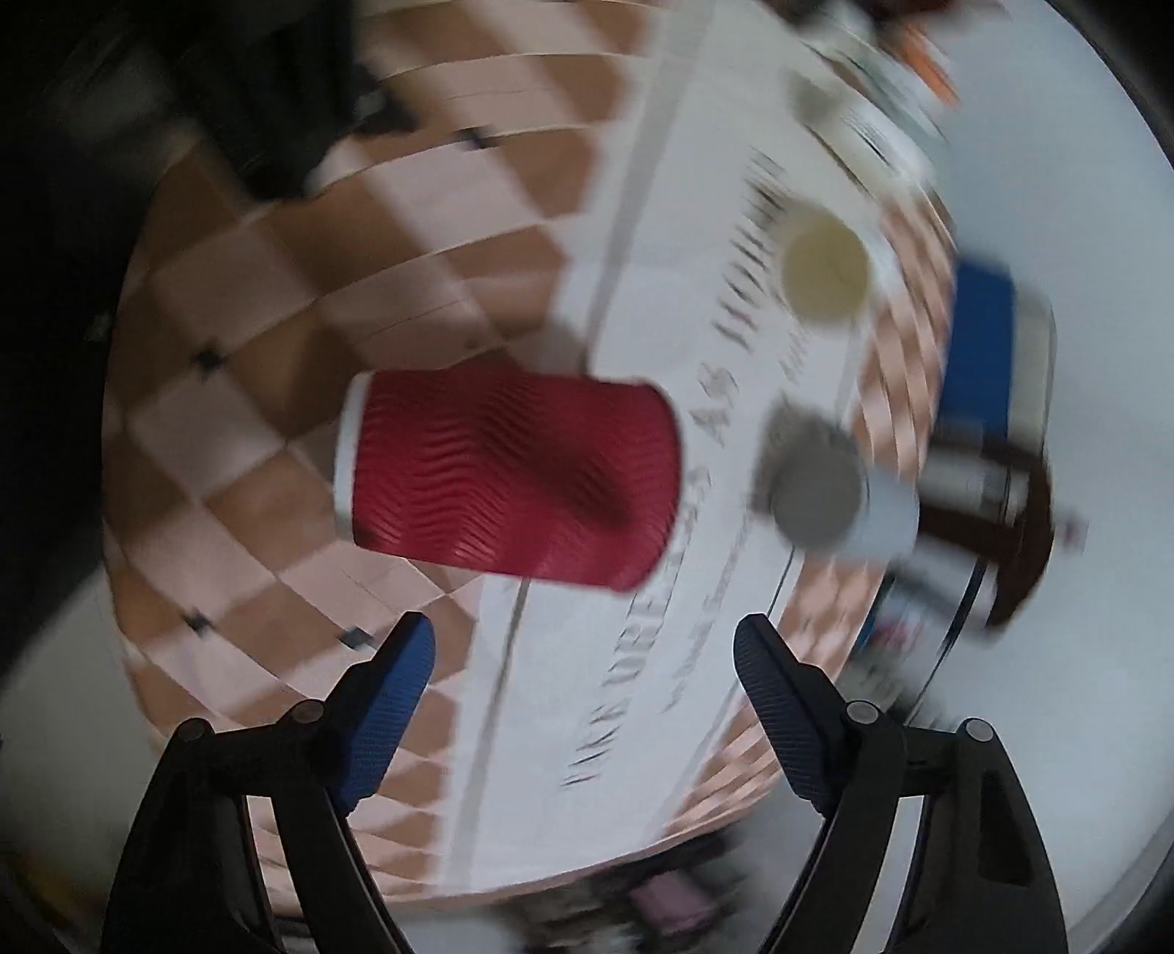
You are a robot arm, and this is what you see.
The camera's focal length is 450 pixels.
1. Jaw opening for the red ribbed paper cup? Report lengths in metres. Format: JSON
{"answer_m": 0.067}
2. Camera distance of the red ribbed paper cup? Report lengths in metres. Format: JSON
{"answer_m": 0.133}
